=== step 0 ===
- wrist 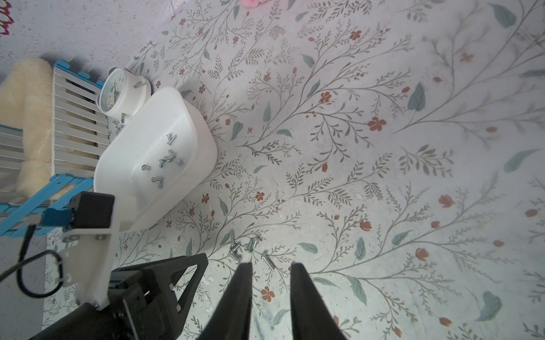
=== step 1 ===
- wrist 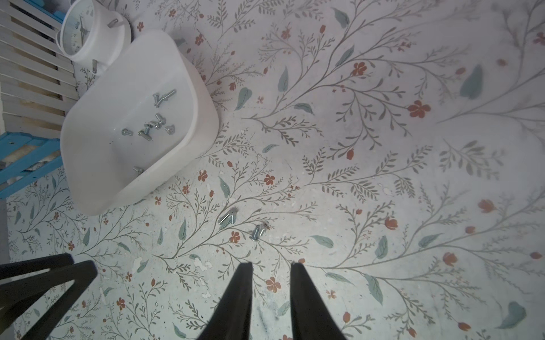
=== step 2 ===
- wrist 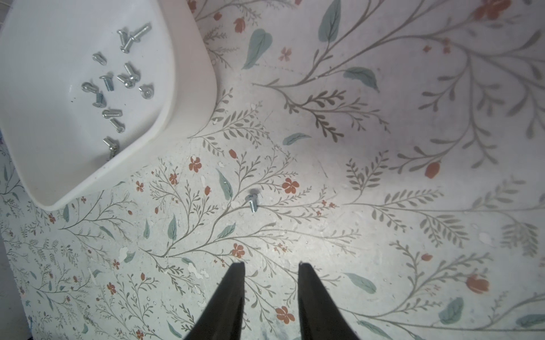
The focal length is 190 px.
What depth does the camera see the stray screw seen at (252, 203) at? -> 17.9cm.
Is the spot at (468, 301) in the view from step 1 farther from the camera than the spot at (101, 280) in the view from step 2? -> No.
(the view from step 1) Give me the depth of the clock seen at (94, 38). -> 30.5cm.
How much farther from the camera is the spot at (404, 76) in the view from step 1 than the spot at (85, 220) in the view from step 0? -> 3.8cm.
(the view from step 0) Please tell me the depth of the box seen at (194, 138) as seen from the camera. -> 27.1cm.
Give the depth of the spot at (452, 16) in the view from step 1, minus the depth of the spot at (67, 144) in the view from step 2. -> -4.9cm.
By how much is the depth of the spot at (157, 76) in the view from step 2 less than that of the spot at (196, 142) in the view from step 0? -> 6.8cm.
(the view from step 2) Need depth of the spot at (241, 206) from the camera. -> 19.1cm.
